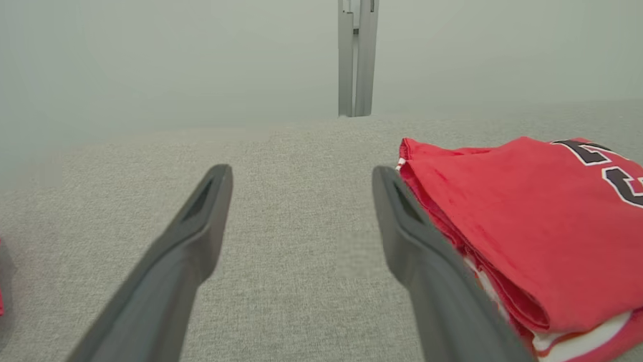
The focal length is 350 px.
Has the folded garment at (556,234) got more than 60 centimetres of space between it and the camera? (Y/N)
N

Which has the lower depth value, the surface at (540,156) or the surface at (157,269)?
The surface at (157,269)

How far does the surface at (467,192) lie from the point of view of this shot in cm?
Approx. 27 centimetres

Need depth of the surface at (256,1) from the camera. (in cm)
Approx. 67 centimetres

If I'm looking through this camera, how far away is the surface at (345,332) in cm?
Approx. 22 centimetres

The surface at (548,129) nearer to the lens than the surface at (531,159)? (Y/N)
N

how far is it the surface at (540,156) to the folded garment at (556,234)
(in cm)
Approx. 9 centimetres

